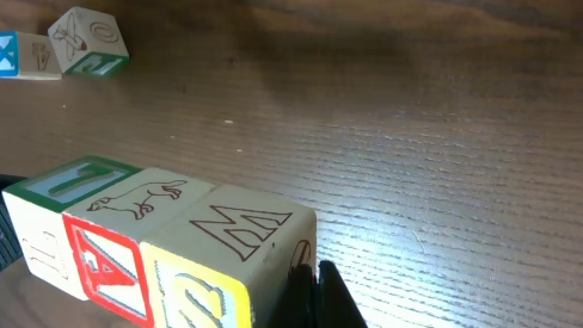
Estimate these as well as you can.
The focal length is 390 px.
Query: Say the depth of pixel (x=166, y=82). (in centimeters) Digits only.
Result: 24.3
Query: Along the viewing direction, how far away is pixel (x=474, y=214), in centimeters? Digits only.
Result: 17.4
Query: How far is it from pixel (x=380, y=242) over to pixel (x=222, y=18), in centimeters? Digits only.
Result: 15.1
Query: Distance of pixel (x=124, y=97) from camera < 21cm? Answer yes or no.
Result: no
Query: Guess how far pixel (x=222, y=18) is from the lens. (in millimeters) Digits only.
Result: 219
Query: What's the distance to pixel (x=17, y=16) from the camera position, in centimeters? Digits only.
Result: 29.8
